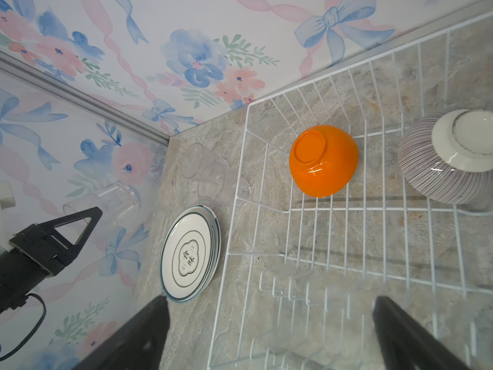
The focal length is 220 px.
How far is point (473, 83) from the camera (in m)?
0.30
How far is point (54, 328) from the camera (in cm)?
55.3
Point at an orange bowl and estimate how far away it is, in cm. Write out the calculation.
Pixel: (323, 160)
Opposite edges: (302, 190), (342, 130)
Size in the image = sqrt((342 - 302)^2 + (190 - 130)^2) = 72 px
True size ≈ 10.8 cm
Depth = focal length * true size / size in the image = 220 * 10.8 / 72 = 33.0 cm
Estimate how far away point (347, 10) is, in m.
0.37
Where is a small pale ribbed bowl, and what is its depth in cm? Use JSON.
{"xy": [449, 185], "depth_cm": 23.5}
